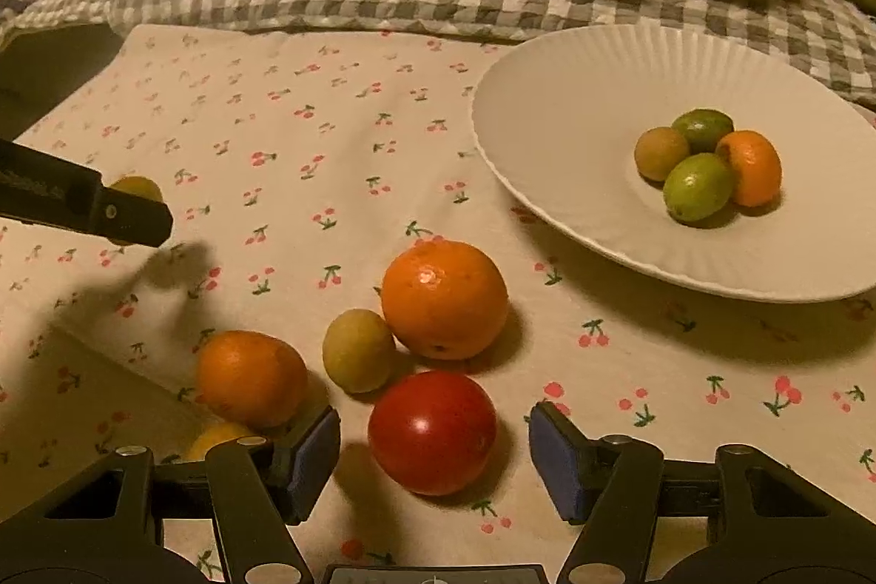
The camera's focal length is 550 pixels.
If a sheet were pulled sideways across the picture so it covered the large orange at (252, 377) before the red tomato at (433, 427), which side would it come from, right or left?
left
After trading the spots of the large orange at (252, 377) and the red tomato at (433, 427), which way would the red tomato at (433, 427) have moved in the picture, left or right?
left
